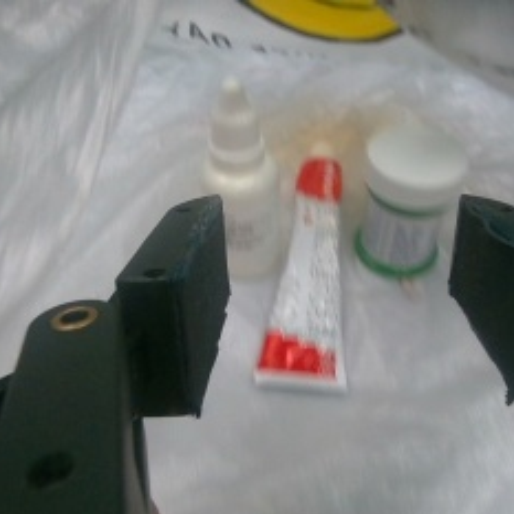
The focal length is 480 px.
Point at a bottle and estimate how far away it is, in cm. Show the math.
Pixel: (239, 175)
Edges: (207, 188), (276, 167)
Apparent span = √((276 − 207)² + (188 − 167)²) = 72 px
Physical span ≈ 2.9 cm
Depth = focal length × physical span / apparent span = 480 × 2.9 / 72 = 19.3 cm
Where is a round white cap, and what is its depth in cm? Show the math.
Pixel: (418, 159)
Edges: (371, 166), (466, 166)
Apparent span = 466 − 371 = 95 px
Physical span ≈ 3.7 cm
Depth = focal length × physical span / apparent span = 480 × 3.7 / 95 = 18.7 cm
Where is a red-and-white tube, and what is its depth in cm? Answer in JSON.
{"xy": [301, 362], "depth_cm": 18.0}
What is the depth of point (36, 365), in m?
0.064
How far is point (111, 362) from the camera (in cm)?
6.4
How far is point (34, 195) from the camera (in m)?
0.227
